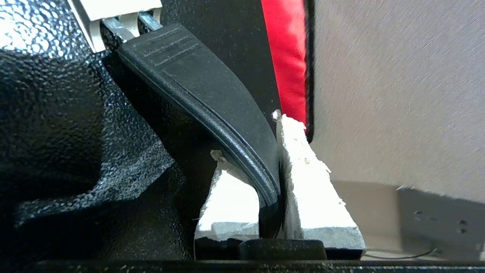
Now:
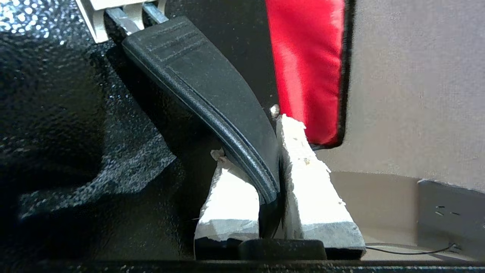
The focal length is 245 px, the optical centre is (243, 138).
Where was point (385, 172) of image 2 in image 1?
[367, 180]
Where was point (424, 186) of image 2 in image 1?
[402, 193]
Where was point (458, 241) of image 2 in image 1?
[439, 245]
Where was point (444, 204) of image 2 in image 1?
[422, 209]
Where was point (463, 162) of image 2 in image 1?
[434, 170]
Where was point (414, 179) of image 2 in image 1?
[393, 186]
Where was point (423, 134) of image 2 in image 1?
[397, 144]
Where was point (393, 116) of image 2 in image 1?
[369, 128]
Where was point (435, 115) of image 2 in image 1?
[405, 127]
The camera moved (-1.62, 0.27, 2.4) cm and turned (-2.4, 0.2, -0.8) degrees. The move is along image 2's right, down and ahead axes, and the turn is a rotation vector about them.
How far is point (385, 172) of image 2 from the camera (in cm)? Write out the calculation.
Match in image 1: (367, 180)
Lens distortion: small
With the camera's turn undone = (367, 180) rotated by (2.4, -0.2, 0.8) degrees = (365, 171)
Disparity in x = 365 - 385 = -20 px
Pixels from centre = 365 - 243 = 122 px
Depth = (focal length * move right - pixels from centre * move ahead) / disparity = (245 * (-1.62) - 122 * 2.4) / (-20) = (-396.9 - 292.8) / (-20) = -689.7 / (-20) = 34.5 cm
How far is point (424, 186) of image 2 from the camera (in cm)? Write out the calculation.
Match in image 1: (402, 193)
Lens distortion: small
With the camera's turn undone = (402, 193) rotated by (2.4, -0.2, 0.8) degrees = (399, 184)
Disparity in x = 399 - 424 = -25 px
Pixels from centre = 399 - 243 = 156 px
Depth = (focal length * move right - pixels from centre * move ahead) / disparity = (245 * (-1.62) - 156 * 2.4) / (-25) = (-396.9 - 374.4) / (-25) = -771.3 / (-25) = 30.9 cm
